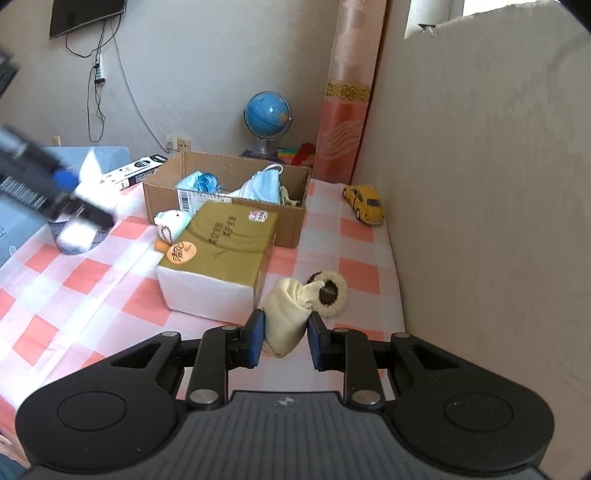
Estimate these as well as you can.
closer to camera (the globe located at (268, 118) vs point (405, 49))	Point (405, 49).
sensor-to-point (331, 323) distance	28 cm.
distance from camera to the open cardboard box located at (225, 174)	45 cm.
the gold tissue pack located at (222, 244) → the yellow toy car located at (363, 203) length	28 cm.
the small plush toy located at (170, 223) distance to camera	32 cm.
farther of the yellow toy car located at (363, 203) and point (85, 354)	The yellow toy car located at (363, 203).
est. distance the globe located at (268, 118) to the small plush toy located at (170, 223)	91 cm.
closer one (the gold tissue pack located at (222, 244), point (233, 32))	The gold tissue pack located at (222, 244).
